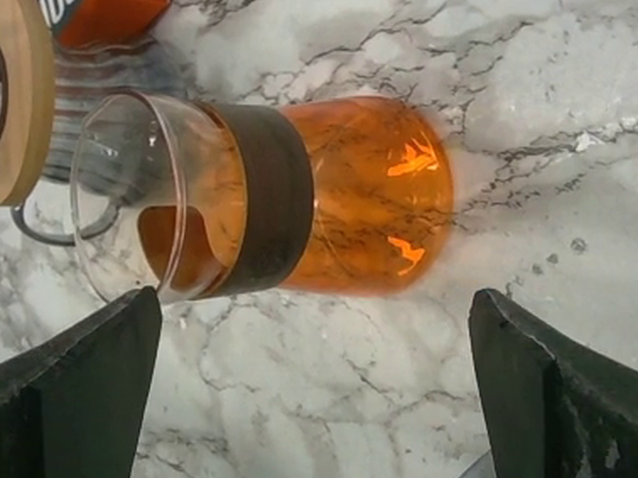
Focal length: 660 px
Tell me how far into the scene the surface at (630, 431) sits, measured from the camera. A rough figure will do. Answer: 3 inches from the camera.
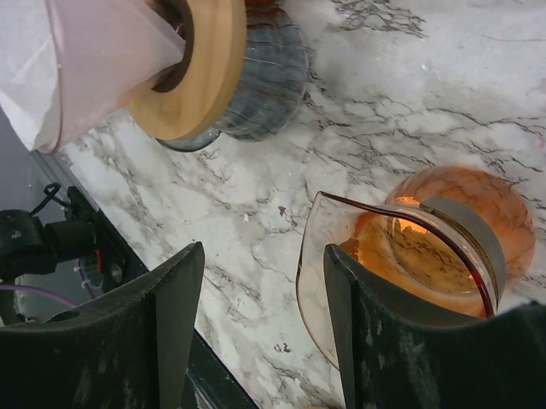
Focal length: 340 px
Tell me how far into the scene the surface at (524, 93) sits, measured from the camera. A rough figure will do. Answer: 7 inches from the camera.
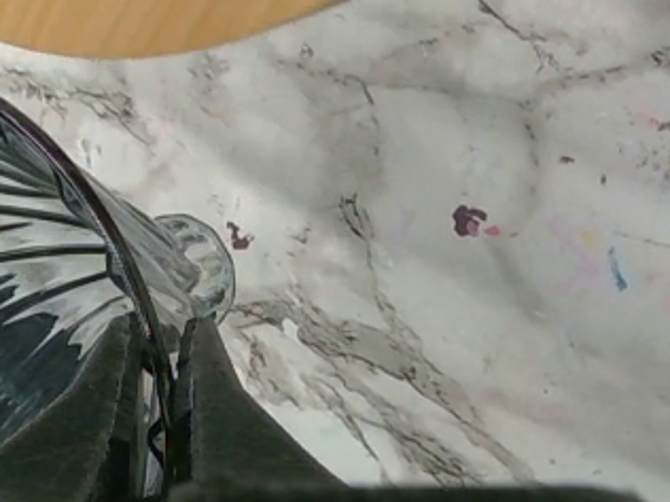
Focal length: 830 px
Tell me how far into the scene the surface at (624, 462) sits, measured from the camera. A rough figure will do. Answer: 9 inches from the camera.
